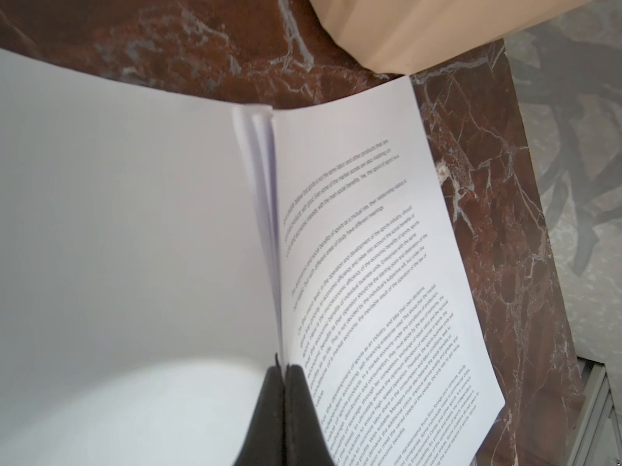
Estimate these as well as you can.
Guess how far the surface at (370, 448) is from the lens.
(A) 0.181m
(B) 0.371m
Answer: A
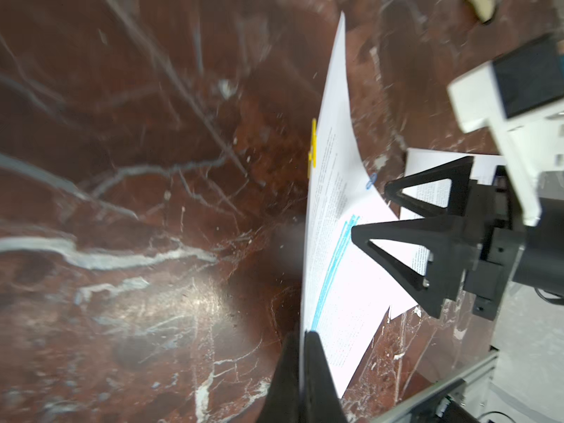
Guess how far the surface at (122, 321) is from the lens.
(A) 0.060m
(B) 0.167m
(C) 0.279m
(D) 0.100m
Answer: B
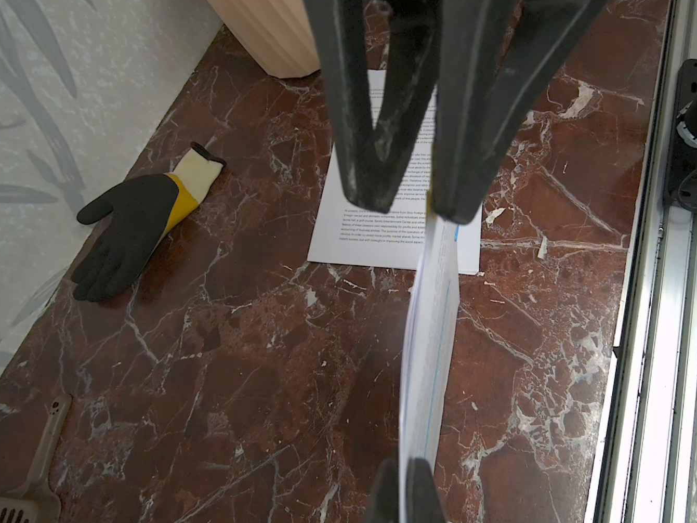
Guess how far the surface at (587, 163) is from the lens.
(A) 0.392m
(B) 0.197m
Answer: A
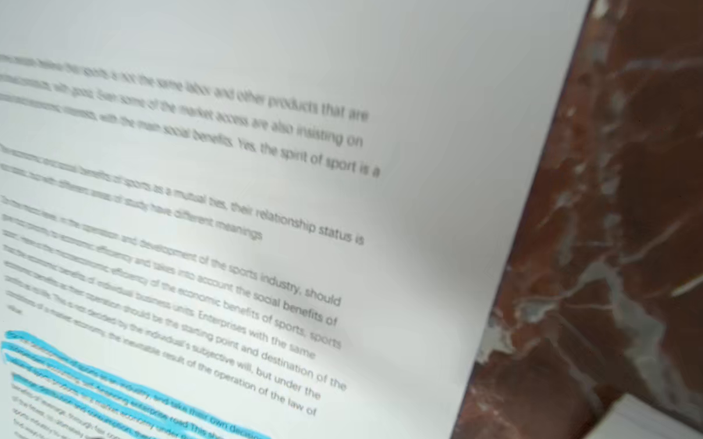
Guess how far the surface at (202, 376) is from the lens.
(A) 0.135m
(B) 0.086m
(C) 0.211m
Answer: A
